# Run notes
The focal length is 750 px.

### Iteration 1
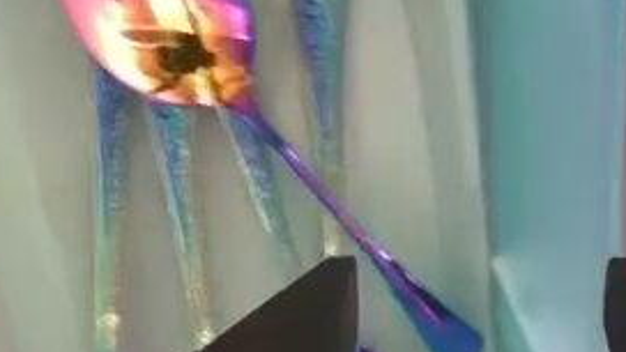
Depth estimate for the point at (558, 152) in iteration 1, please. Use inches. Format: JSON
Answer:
{"estimate_in": 9.7}

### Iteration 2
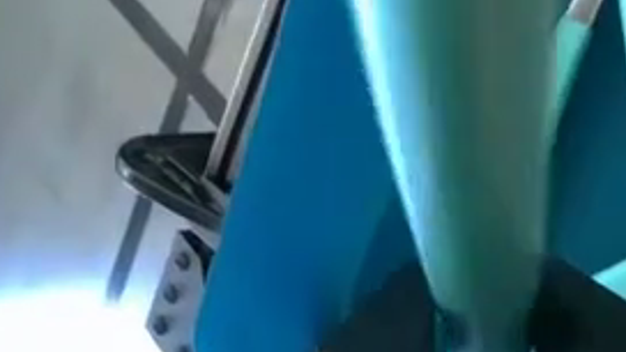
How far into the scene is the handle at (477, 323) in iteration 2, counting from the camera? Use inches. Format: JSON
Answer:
{"estimate_in": 3.4}
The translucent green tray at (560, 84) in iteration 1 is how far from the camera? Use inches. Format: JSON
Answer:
{"estimate_in": 9.3}
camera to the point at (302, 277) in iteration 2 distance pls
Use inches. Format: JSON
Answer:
{"estimate_in": 10.9}
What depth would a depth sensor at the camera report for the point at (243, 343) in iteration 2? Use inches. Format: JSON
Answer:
{"estimate_in": 10.5}
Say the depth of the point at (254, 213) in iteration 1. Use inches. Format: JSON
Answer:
{"estimate_in": 9.6}
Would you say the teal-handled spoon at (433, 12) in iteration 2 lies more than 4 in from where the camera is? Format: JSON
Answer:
{"estimate": false}
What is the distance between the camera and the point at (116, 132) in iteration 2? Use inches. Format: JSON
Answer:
{"estimate_in": 82.2}
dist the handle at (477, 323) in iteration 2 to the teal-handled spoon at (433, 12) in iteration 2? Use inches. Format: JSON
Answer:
{"estimate_in": 1.6}
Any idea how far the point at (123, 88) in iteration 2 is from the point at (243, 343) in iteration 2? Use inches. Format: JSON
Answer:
{"estimate_in": 73.0}
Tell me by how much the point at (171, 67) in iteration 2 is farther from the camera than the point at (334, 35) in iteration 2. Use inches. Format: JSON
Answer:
{"estimate_in": 64.8}
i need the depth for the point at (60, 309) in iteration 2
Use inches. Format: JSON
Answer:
{"estimate_in": 95.4}
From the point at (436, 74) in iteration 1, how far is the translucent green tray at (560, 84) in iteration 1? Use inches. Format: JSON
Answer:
{"estimate_in": 1.6}
